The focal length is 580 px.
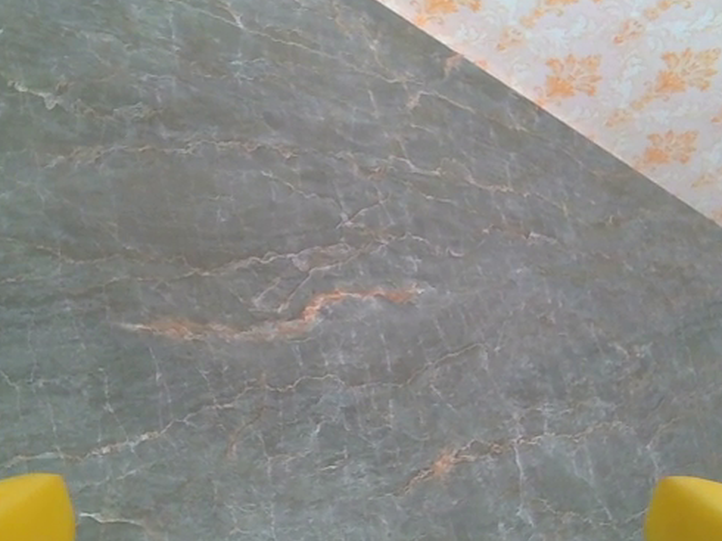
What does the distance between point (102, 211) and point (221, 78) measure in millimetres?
117

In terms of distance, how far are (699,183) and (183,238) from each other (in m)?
0.563

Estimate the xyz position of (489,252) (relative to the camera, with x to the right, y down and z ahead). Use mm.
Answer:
(92, -12, 416)

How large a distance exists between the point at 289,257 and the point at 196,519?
0.459 feet

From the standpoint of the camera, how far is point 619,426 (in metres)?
0.423

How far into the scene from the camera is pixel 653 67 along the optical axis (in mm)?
503

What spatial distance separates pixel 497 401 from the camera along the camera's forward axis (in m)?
0.363

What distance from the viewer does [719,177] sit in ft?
1.996

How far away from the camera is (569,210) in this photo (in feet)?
1.640

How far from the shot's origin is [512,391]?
0.374 m

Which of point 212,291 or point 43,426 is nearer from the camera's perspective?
point 43,426

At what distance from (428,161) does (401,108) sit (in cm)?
4.4

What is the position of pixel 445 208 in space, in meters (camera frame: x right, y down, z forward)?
(0.059, -0.043, 0.407)

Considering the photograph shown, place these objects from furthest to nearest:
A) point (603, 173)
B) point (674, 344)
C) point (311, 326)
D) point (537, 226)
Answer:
1. point (603, 173)
2. point (674, 344)
3. point (537, 226)
4. point (311, 326)

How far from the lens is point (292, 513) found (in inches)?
10.33

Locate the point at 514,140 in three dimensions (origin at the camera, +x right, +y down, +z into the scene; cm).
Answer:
(12.9, -10.9, 49.3)

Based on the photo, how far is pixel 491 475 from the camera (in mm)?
337

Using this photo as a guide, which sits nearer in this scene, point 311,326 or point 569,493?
point 311,326

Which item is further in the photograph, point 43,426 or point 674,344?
point 674,344

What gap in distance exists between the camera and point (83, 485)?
22.0 cm

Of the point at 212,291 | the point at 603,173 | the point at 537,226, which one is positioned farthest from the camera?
the point at 603,173

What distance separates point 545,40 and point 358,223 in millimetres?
262

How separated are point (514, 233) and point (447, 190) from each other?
0.222 feet
